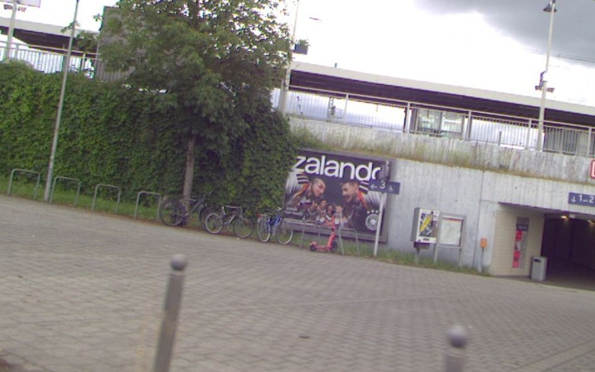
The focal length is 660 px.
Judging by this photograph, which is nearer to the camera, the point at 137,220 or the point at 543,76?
the point at 137,220

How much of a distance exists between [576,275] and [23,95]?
2334 cm

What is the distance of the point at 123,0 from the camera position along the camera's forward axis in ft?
65.0

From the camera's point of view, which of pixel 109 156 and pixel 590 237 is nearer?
pixel 109 156

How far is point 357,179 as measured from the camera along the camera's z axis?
916 inches

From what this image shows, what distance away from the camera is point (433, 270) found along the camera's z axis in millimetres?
19753

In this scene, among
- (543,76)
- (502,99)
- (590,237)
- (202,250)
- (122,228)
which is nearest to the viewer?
(202,250)

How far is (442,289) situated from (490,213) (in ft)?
34.7

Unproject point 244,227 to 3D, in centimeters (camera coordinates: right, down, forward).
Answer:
(-152, 116, 1971)

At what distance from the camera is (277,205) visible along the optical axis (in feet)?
75.6

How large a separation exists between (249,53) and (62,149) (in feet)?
25.7

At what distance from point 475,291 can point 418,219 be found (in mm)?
6421

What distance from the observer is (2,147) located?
23214 millimetres

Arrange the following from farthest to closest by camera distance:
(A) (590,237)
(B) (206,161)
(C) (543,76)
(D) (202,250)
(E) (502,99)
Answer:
(E) (502,99) > (A) (590,237) > (C) (543,76) > (B) (206,161) > (D) (202,250)

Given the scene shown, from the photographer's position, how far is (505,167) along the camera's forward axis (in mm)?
24545

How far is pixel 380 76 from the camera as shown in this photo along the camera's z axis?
3650 cm

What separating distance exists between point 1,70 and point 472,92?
23689 mm

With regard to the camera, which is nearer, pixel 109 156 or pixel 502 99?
pixel 109 156

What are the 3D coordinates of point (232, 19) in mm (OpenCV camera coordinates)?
(-1990, -4930, 20471)

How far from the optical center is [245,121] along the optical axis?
23.1 metres

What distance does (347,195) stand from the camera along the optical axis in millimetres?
23265

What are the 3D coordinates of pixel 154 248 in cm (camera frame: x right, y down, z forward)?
(-254, 106, 1220)

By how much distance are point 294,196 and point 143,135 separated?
18.1 ft
